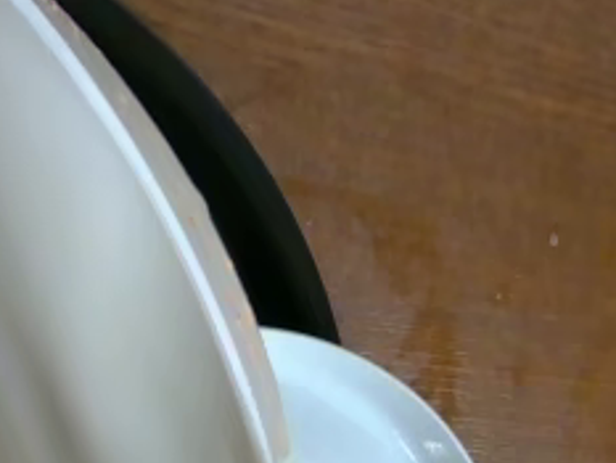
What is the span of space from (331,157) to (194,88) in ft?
0.21

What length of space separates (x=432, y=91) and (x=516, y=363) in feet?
0.37

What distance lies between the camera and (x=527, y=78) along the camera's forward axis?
1.155 feet

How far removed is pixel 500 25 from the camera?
34.6 cm

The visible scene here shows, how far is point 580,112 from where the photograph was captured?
36.5 cm

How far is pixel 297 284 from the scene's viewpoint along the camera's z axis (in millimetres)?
280

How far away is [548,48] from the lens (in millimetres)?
358

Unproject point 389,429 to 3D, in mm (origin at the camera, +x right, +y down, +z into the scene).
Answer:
(28, 67, 286)

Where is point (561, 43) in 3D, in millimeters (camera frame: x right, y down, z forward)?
(106, -78, 361)

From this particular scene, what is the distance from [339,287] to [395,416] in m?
0.05

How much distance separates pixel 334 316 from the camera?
0.31 metres

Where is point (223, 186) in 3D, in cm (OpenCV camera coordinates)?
(-2.7, -1.4, 27.5)

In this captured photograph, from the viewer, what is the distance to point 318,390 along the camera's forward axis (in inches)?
10.62

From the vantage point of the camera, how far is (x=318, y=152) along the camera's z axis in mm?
306

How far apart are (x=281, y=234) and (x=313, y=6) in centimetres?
8.6

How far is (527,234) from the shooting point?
350mm

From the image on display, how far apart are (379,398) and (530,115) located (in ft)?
0.47

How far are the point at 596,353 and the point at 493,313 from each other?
2.32 inches
